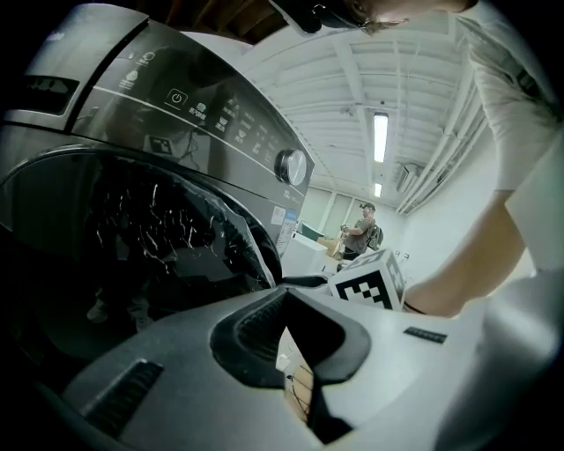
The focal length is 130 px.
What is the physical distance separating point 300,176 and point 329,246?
4.55m

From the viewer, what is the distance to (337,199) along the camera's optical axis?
5.33m

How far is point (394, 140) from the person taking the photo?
170.1cm

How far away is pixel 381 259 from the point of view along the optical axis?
0.12 metres

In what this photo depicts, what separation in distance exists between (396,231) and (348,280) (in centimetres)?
523.6

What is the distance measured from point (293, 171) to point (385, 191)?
4.88 meters

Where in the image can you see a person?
[360, 232]

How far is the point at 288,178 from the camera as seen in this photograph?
0.22 m

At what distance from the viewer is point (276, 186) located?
8.79 inches

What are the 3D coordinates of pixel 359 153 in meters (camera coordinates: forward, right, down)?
(2.657, 1.797, -1.662)

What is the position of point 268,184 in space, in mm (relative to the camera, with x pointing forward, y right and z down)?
(206, -25, -63)

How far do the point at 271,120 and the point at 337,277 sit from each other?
0.23 m

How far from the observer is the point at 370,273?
4.69 inches

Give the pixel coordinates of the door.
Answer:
[151,230]

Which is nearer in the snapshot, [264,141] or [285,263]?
[264,141]

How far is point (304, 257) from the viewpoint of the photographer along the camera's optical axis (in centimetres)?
223.6

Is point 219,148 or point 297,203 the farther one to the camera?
point 297,203

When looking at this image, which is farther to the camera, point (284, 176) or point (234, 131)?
point (284, 176)

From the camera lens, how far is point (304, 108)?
1996mm
